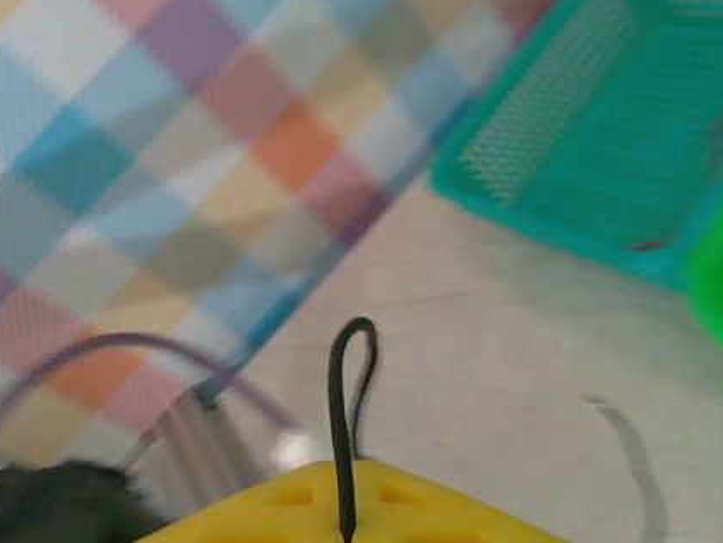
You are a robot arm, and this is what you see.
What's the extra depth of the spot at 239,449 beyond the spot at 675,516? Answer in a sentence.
Relative to the spot at 675,516, the spot at 239,449 is further back by 27 centimetres.
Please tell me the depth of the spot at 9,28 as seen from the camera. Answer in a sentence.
The spot at 9,28 appears at a camera distance of 58 centimetres.
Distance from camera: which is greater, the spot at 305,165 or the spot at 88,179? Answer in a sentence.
Ranking the spot at 305,165 and the spot at 88,179 by depth, the farther comes out as the spot at 305,165.
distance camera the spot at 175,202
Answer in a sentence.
Along the camera's viewing axis, the spot at 175,202 is 73 centimetres out.
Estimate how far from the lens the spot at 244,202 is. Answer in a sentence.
The spot at 244,202 appears at a camera distance of 78 centimetres.
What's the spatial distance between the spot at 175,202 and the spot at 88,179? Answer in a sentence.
In the real scene, the spot at 175,202 and the spot at 88,179 are separated by 10 centimetres, point to point.
